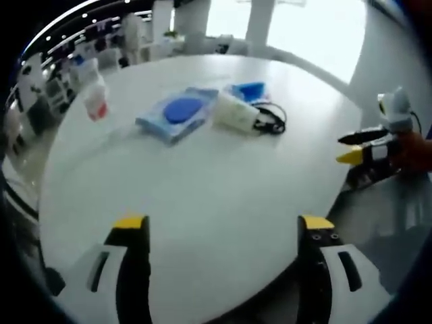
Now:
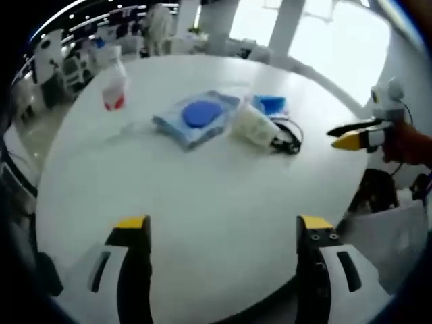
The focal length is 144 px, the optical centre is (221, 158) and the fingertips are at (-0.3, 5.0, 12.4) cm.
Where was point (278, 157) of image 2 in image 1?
[263, 139]
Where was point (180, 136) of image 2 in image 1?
[163, 133]
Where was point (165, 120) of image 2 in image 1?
[147, 120]
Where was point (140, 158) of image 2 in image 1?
[129, 160]
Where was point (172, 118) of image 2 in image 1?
[154, 118]
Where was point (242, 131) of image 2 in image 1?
[223, 119]
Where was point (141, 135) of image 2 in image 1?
[127, 138]
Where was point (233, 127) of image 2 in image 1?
[214, 117]
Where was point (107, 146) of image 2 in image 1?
[98, 155]
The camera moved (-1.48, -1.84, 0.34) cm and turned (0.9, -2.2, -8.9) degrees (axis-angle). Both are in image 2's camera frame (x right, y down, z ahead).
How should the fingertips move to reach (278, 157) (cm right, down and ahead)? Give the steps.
In image 1: (263, 139)
Lens distortion: small
With the camera's turn undone = (263, 139) rotated by (-0.9, 2.2, 8.9) degrees = (271, 148)
Shift in y = 148 − 157 = -9 px, too small to triangulate
Depth by eye ≈ 28.5 cm
Right of the camera ≈ 11.9 cm
Down from the camera ≈ -0.3 cm
From the fingertips = (right, down, depth) − fingertips = (11.9, -0.3, 28.5) − (-0.3, 5.0, 12.4) = (12.2, -5.3, 16.1) cm
Is that point where the fingertips would close? no
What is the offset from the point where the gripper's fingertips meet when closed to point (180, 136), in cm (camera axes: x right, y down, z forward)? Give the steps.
In image 1: (163, 133)
Lens distortion: small
With the camera's turn undone = (163, 133) rotated by (-0.9, 2.2, 8.9) degrees = (174, 128)
Shift in y = 128 − 136 = -8 px, too small to triangulate
Depth by eye ≈ 24.9 cm
Right of the camera ≈ -7.5 cm
Down from the camera ≈ -4.0 cm
From the fingertips = (right, down, depth) − fingertips = (-7.5, -4.0, 24.9) − (-0.3, 5.0, 12.4) = (-7.2, -9.0, 12.5) cm
Is that point where the fingertips would close? no
